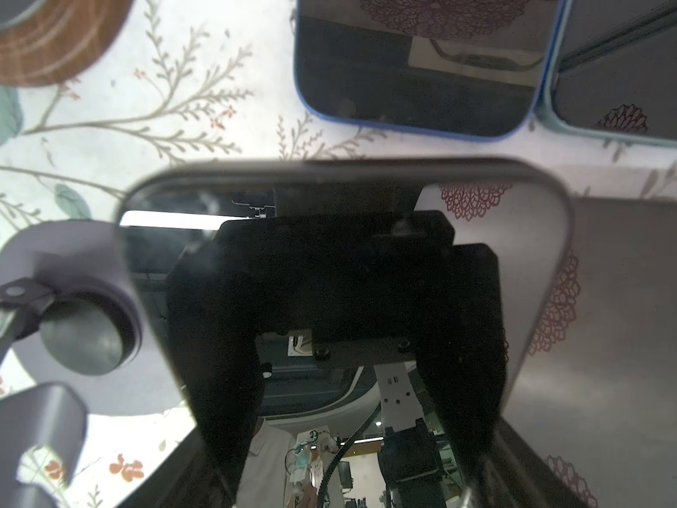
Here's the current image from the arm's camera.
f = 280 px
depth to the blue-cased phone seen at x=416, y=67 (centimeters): 8
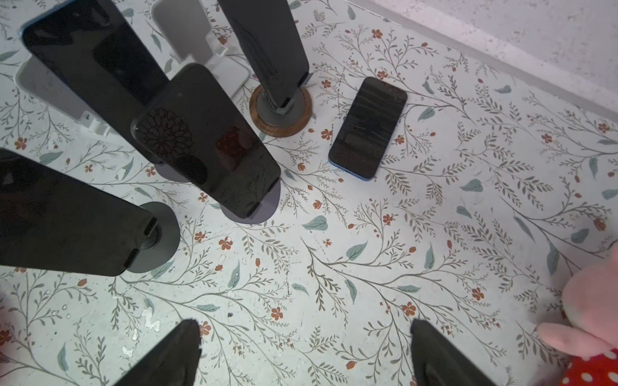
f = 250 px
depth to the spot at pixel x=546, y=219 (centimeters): 35
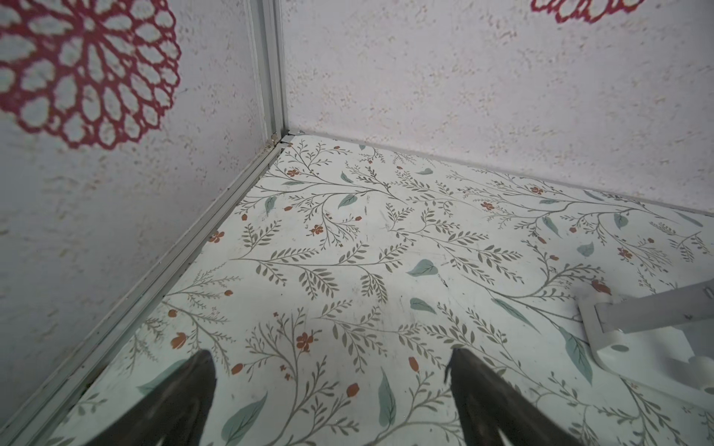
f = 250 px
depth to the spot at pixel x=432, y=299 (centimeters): 23
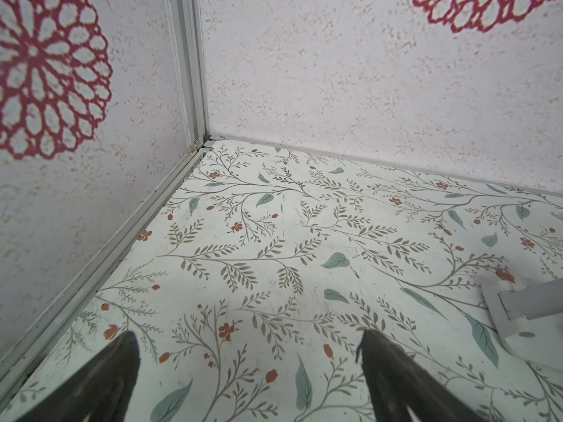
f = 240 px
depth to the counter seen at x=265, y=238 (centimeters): 27
